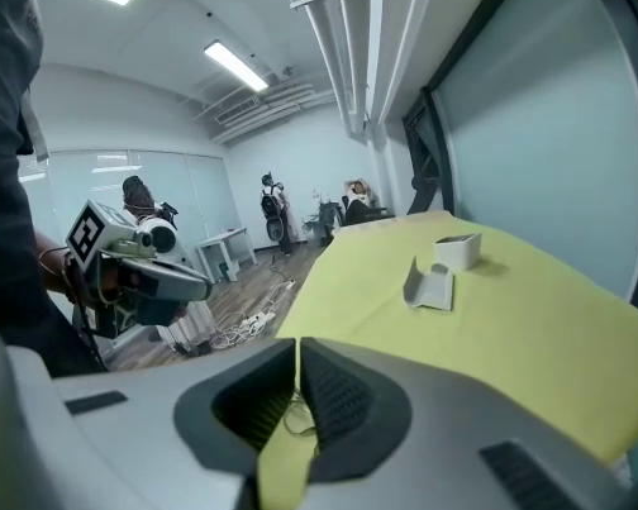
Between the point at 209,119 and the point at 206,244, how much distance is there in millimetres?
2763

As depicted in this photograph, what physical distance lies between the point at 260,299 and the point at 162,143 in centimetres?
281.7

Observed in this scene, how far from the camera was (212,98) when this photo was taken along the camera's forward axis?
2413mm

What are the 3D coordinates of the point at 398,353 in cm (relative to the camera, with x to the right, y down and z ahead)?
(13.7, 16.9, 30.0)

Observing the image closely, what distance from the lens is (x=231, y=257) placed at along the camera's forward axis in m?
3.162

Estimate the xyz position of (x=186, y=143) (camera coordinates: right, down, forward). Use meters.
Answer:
(-2.295, -1.952, 2.529)

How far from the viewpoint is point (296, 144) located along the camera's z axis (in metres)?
3.318

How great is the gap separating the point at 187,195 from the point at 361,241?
301.8cm

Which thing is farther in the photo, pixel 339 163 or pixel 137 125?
pixel 339 163

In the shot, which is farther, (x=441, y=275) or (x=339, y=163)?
(x=339, y=163)

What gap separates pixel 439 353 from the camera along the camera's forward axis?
0.273 m

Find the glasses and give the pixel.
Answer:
(298,418)

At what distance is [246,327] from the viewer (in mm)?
1642

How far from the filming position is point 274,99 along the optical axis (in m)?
2.739

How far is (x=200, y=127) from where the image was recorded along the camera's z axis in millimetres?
2833

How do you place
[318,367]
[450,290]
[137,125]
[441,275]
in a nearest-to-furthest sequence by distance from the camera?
[318,367]
[450,290]
[441,275]
[137,125]

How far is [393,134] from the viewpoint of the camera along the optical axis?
227.6cm

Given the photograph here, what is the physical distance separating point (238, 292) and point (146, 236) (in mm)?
2417
